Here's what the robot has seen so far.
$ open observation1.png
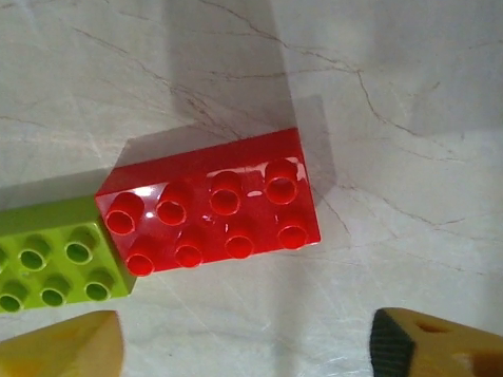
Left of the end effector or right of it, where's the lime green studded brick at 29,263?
left
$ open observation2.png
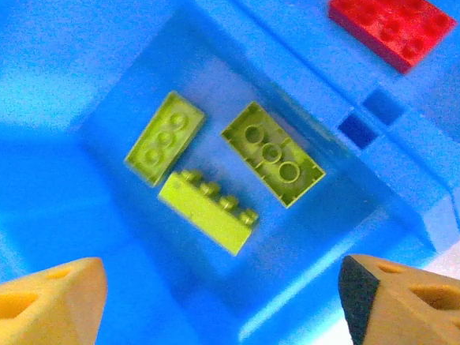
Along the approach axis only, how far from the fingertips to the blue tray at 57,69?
14 centimeters
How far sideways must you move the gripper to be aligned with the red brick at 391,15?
10 centimeters right
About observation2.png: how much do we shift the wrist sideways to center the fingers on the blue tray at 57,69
11 centimeters left
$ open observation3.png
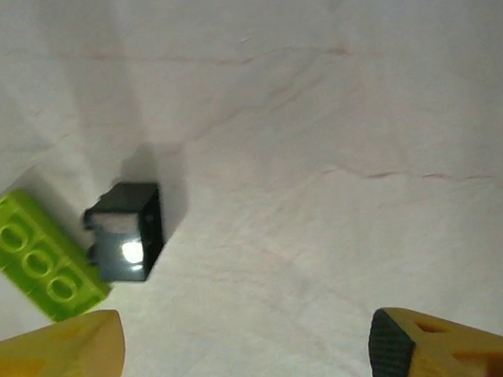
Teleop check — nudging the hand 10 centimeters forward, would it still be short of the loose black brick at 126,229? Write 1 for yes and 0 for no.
0
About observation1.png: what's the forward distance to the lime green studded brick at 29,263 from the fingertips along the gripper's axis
4 centimeters
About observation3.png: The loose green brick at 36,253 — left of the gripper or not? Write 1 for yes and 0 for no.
1
